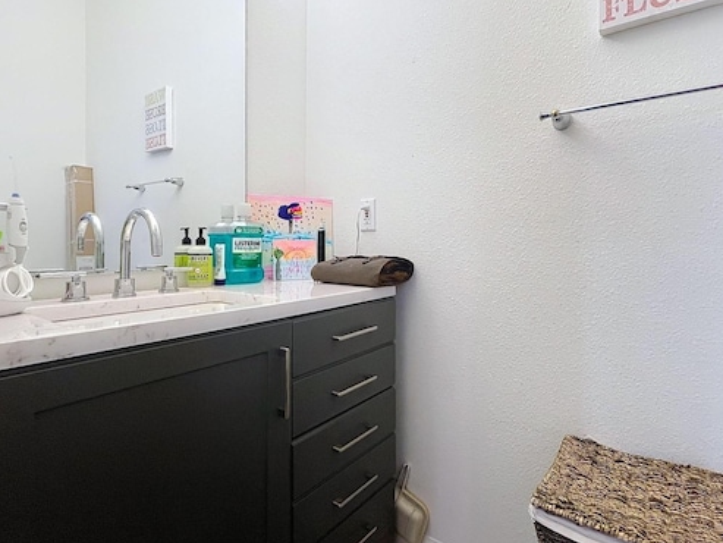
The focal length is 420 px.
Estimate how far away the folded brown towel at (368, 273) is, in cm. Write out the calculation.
Edges: (311, 271), (414, 271)
Real span ~ 32.0 cm
Apparent span = 414 - 311 = 103 px
Distance = focal length * real span / apparent span = 420 * 32.0 / 103 = 130.5 cm
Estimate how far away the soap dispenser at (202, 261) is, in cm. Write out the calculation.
Edges: (200, 227), (200, 287)
Real span ~ 18.5 cm
Apparent span = 287 - 227 = 60 px
Distance = focal length * real span / apparent span = 420 * 18.5 / 60 = 129.5 cm
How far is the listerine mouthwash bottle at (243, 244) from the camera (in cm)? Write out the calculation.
Edges: (245, 202), (245, 284)
Real span ~ 27.1 cm
Apparent span = 284 - 202 = 82 px
Distance = focal length * real span / apparent span = 420 * 27.1 / 82 = 138.8 cm
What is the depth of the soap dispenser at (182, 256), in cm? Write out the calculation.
Edges: (185, 226), (179, 286)
Real span ~ 18.9 cm
Apparent span = sqrt((185 - 179)**2 + (286 - 226)**2) = 60 px
Distance = focal length * real span / apparent span = 420 * 18.9 / 60 = 132.3 cm
